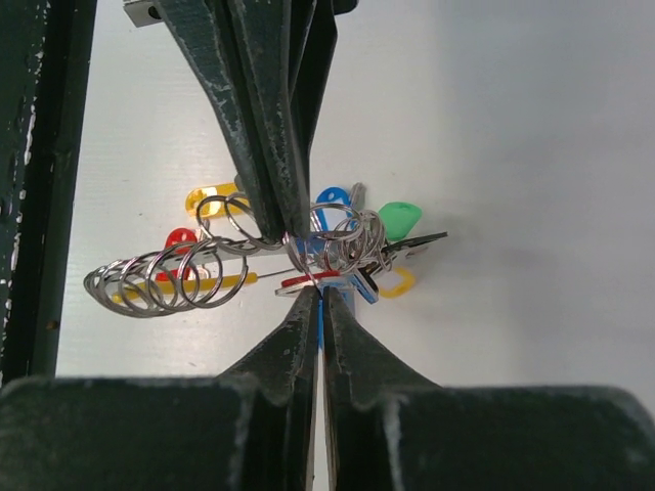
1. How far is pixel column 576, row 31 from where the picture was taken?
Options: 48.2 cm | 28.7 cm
28.7 cm
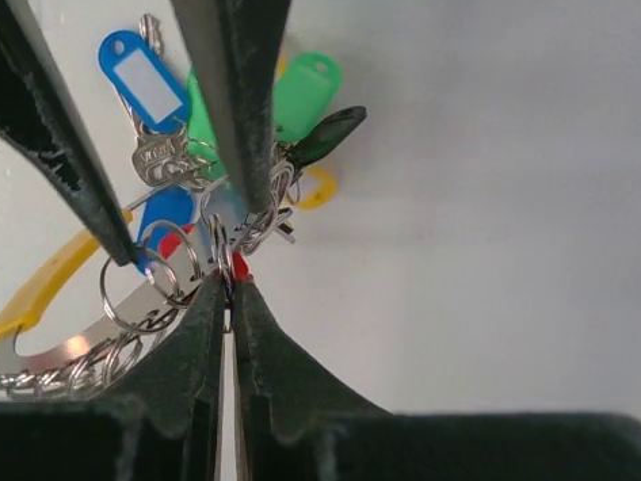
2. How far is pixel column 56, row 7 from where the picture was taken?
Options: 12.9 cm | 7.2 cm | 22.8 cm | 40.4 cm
22.8 cm
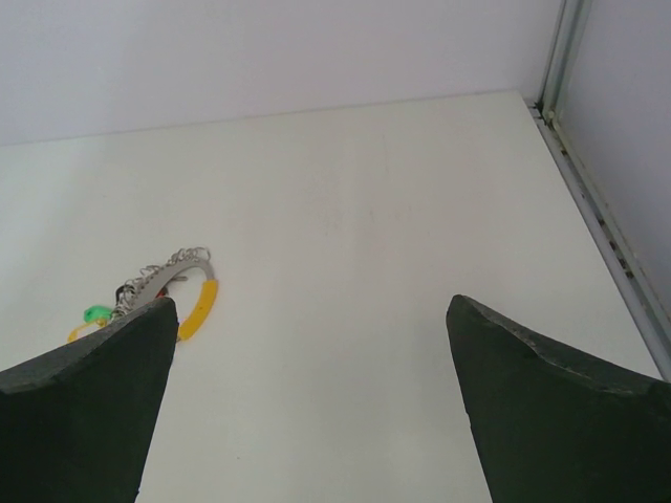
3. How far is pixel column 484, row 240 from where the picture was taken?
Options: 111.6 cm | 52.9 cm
52.9 cm
